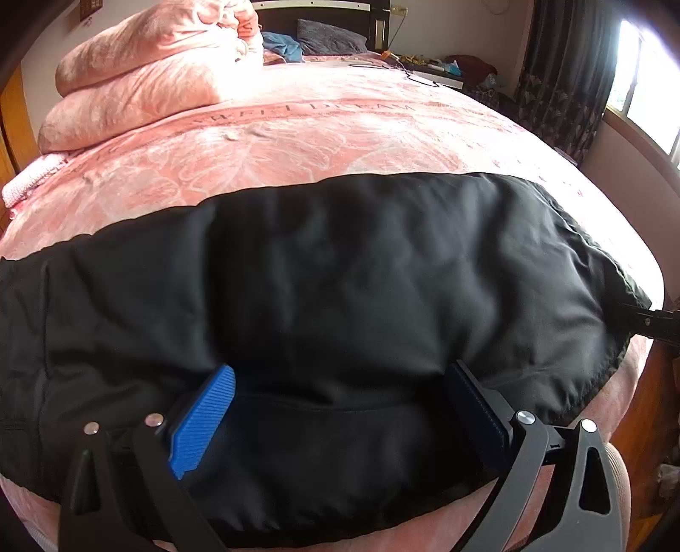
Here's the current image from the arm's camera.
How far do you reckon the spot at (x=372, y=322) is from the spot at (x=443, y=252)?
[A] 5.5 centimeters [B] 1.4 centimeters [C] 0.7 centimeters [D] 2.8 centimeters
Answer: [A]
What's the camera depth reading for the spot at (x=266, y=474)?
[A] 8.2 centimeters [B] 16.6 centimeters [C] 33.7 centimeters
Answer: [A]
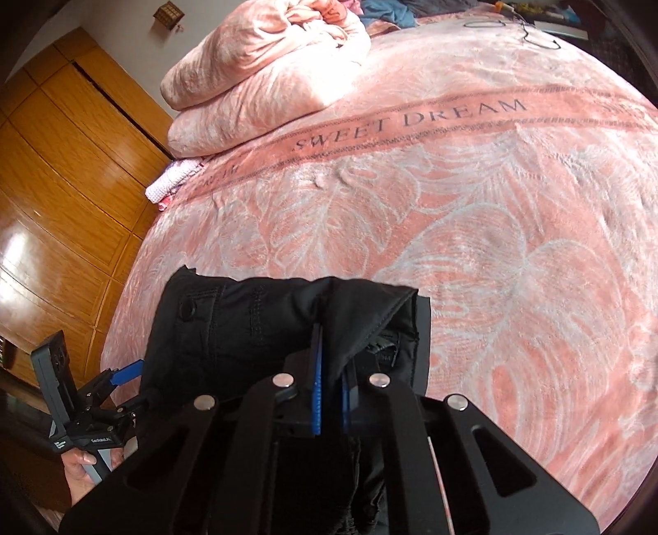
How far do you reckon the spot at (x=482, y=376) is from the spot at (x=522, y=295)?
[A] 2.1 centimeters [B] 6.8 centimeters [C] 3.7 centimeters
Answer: [B]
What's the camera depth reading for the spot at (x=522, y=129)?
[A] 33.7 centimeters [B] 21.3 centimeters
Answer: [B]
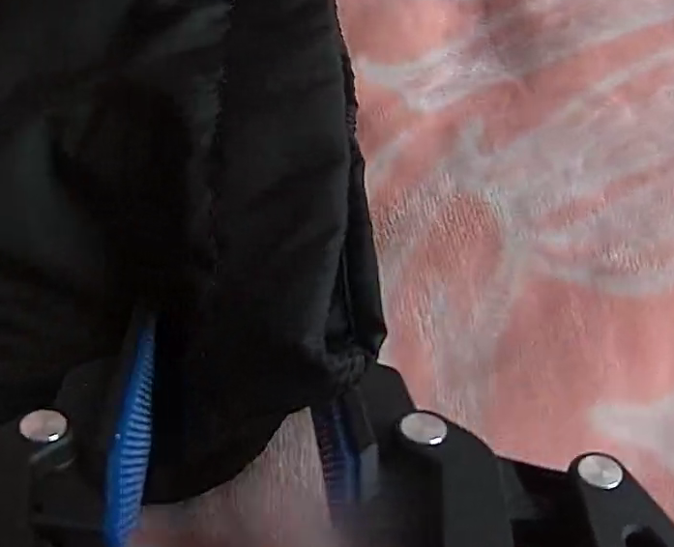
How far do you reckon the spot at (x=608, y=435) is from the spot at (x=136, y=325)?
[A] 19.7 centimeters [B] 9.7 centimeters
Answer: [B]
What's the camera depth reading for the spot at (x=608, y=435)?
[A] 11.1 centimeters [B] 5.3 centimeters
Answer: [A]
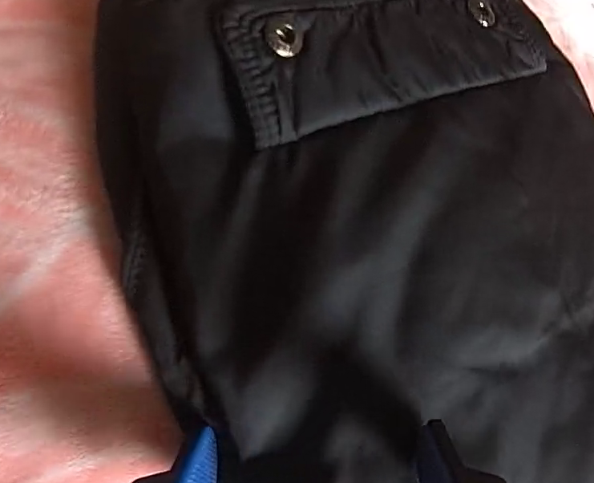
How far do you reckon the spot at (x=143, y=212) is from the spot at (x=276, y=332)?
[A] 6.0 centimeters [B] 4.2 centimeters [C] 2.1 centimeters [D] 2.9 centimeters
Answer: [B]
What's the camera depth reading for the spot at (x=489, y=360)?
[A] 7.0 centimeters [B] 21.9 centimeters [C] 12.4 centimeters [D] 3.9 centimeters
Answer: [C]
